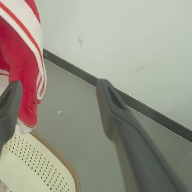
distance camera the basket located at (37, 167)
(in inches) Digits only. 19.6
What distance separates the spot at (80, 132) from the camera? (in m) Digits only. 0.675
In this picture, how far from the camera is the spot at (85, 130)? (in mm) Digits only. 686
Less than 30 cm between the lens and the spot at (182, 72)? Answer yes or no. No.
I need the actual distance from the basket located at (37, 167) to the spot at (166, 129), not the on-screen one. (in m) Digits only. 0.527
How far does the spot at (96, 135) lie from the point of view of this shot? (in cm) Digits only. 69.2
